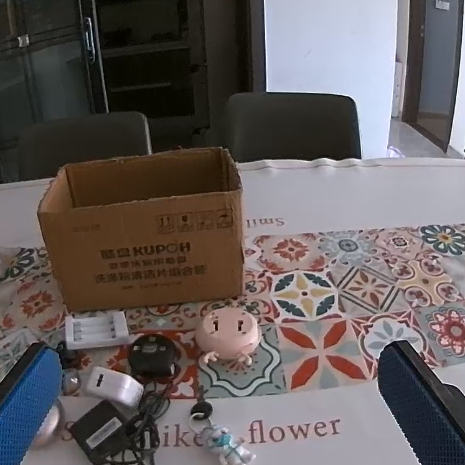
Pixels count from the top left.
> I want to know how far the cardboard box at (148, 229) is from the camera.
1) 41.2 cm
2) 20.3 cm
1
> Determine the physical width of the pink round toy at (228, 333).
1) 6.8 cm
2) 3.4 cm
1
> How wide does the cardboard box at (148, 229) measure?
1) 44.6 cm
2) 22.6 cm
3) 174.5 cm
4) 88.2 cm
2
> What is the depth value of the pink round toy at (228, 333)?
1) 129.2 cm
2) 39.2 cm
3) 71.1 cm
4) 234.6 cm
2
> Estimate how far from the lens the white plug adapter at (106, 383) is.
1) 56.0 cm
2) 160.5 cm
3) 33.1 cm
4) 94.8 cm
3
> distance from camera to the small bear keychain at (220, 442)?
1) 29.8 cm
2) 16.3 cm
1
